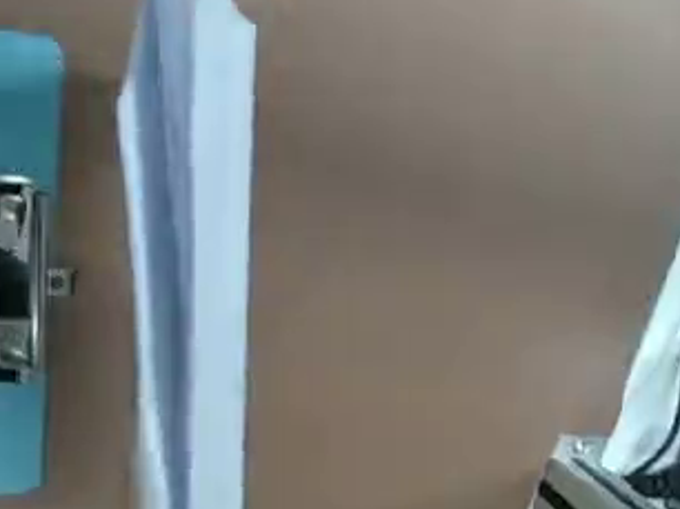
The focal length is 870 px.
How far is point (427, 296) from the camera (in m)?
0.468
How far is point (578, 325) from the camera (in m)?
0.504
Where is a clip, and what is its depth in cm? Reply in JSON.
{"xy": [10, 281], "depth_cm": 39.7}
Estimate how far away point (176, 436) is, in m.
0.138
